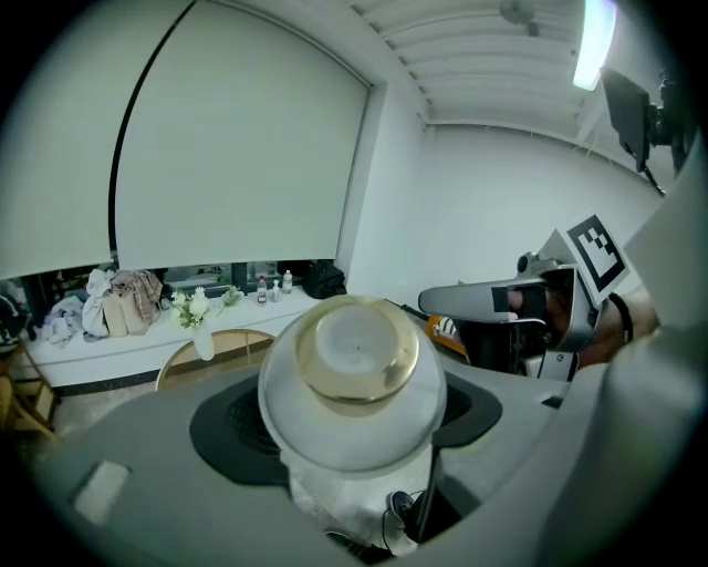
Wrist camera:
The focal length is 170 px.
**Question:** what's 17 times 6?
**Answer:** 102

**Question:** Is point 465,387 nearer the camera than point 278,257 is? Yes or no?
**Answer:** Yes

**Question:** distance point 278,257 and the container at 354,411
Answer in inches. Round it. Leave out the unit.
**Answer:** 53

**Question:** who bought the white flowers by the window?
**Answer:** Can't tell who bought them from the photo.

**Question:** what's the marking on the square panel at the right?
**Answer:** black and white fiducial-style pattern

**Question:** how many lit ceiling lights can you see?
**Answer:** one

